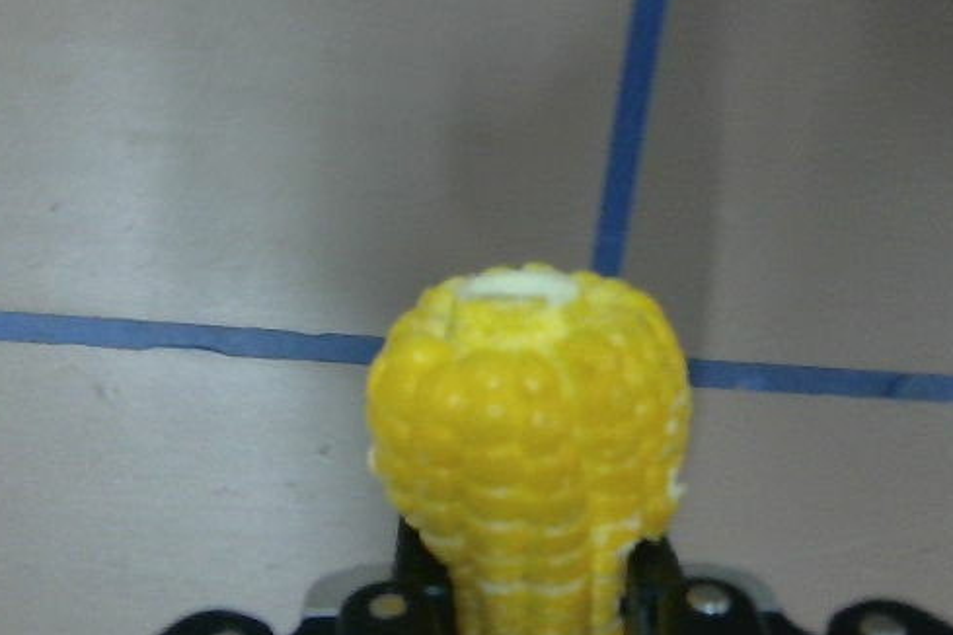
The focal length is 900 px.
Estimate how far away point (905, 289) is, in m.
0.32
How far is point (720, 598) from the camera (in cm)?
13.3
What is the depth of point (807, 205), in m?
0.31
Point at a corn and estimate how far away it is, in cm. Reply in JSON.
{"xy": [529, 398], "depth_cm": 17.6}
